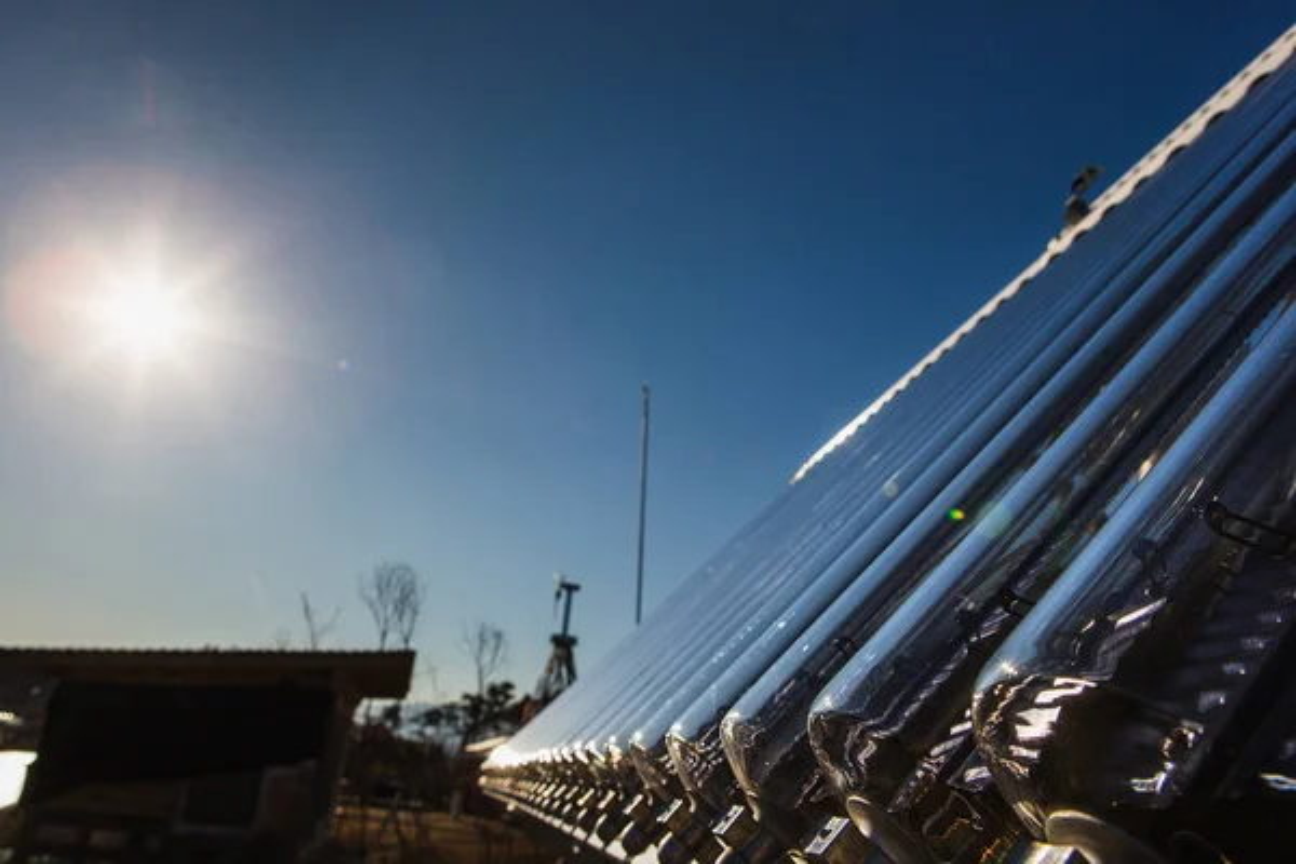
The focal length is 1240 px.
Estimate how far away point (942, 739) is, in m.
0.476
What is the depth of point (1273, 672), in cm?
38.8
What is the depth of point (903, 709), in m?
0.486
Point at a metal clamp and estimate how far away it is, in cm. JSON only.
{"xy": [1247, 530], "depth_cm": 43.0}
